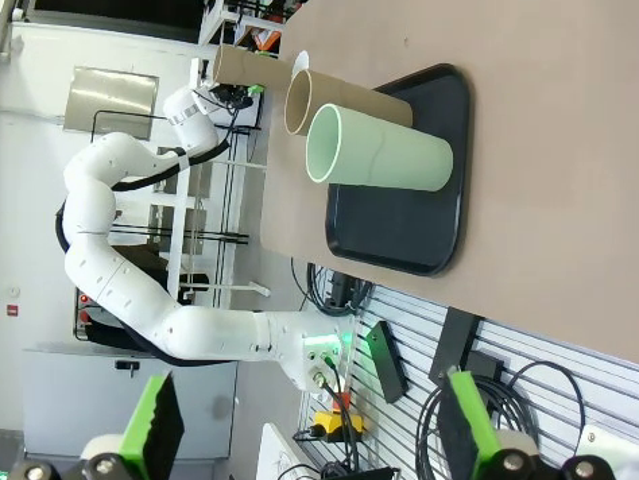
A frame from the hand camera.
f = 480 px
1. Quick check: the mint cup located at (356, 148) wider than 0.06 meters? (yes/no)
Yes
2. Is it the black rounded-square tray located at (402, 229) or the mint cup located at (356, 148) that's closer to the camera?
The mint cup
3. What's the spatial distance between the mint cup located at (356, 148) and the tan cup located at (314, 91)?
0.120 meters
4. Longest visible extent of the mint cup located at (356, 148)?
0.173 meters
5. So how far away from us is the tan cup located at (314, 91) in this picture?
0.557 meters
